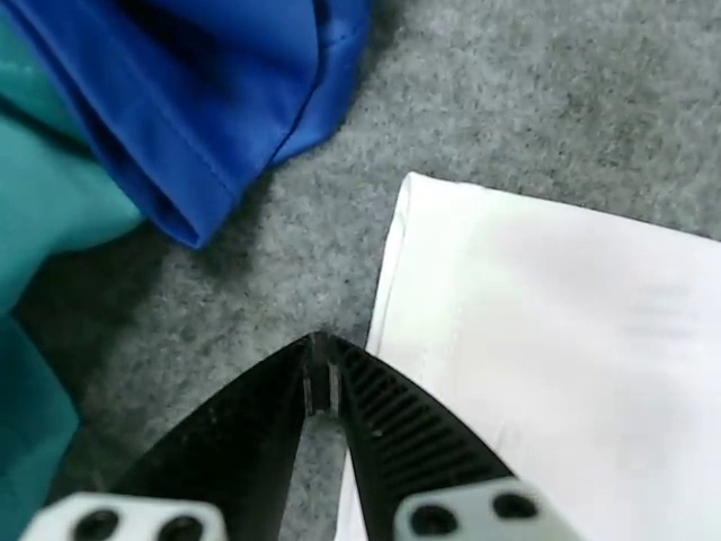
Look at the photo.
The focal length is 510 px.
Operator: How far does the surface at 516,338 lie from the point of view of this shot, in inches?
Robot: 5.3 in.
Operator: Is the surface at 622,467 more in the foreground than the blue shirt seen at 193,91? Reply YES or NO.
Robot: NO.
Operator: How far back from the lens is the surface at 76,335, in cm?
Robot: 13.0 cm.
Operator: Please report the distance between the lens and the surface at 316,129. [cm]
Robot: 12.6 cm.
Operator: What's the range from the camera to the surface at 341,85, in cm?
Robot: 12.0 cm.
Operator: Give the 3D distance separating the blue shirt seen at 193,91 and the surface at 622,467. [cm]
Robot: 14.3 cm.
